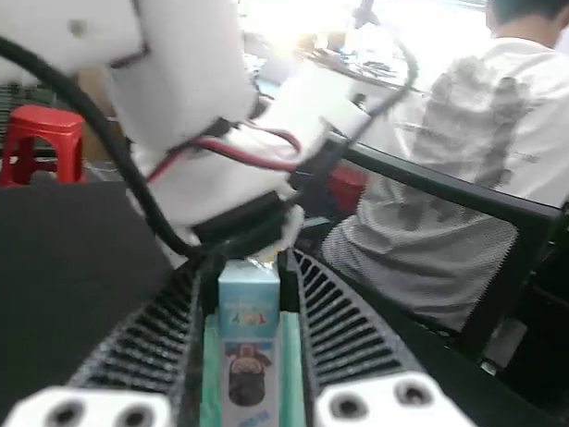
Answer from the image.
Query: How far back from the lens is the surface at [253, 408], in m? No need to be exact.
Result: 0.13 m
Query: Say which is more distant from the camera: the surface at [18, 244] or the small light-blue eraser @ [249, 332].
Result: the surface at [18, 244]
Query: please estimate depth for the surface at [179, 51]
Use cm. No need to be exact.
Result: 13 cm
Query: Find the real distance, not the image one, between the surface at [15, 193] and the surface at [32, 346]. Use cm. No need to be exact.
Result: 33 cm
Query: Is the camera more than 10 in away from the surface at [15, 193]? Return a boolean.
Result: true
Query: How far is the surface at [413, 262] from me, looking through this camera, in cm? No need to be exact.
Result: 75 cm
